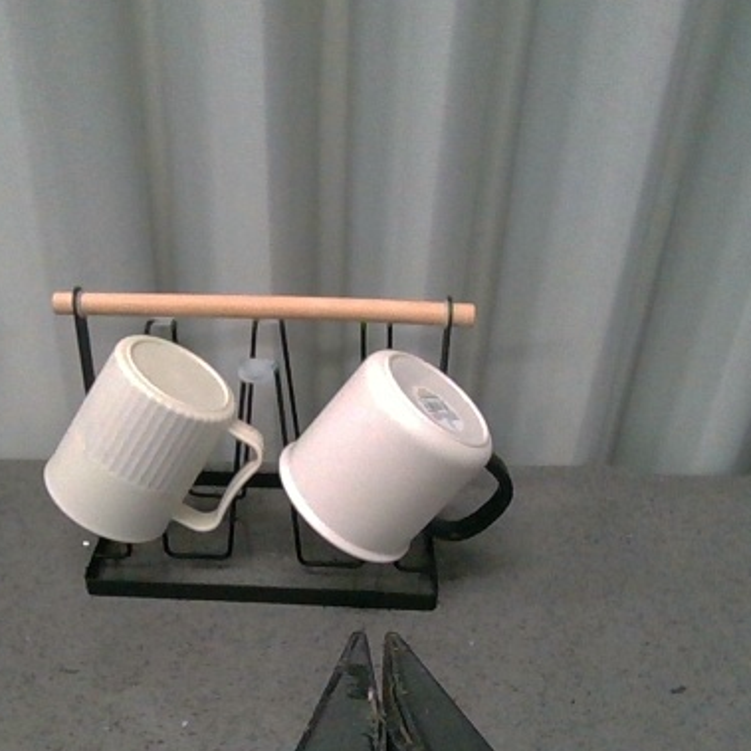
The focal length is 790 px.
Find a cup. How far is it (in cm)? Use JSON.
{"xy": [397, 444], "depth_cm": 40.2}
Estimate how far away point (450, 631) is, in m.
0.481
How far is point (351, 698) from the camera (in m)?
0.084
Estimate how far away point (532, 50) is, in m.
0.516
